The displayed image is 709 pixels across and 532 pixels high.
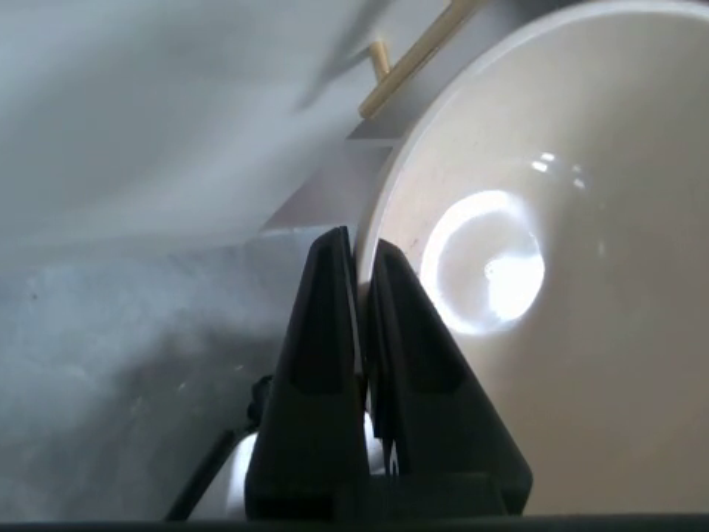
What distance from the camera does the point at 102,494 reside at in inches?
26.27

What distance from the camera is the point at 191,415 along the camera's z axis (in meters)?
0.733

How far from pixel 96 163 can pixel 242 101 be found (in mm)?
114

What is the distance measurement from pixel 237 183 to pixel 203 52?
0.690 feet

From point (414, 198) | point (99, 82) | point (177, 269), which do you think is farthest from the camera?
point (177, 269)

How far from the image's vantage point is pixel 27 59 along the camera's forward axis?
0.657ft

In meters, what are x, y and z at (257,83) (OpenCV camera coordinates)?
(-0.057, -0.107, 0.278)

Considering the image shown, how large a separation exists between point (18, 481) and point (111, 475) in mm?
120

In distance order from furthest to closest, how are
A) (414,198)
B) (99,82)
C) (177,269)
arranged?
(177,269) → (99,82) → (414,198)

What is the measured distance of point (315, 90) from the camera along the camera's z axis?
31.0 centimetres

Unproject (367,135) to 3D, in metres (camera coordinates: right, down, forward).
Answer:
(0.011, -0.128, 0.470)

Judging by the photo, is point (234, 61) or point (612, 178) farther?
point (234, 61)

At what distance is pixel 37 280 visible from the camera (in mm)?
649

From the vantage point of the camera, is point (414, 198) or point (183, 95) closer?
point (414, 198)

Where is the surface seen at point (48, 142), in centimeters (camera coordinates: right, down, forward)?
(-18.4, -7.4, 27.3)

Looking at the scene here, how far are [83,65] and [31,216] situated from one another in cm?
22.3

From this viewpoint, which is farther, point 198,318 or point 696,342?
point 198,318

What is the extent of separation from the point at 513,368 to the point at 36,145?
0.946 feet

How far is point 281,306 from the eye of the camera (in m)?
0.814

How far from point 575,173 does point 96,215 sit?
0.394 metres

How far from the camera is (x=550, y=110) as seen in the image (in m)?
0.148

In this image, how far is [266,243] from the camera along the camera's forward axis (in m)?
0.819

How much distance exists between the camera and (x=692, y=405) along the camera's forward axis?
0.526 feet
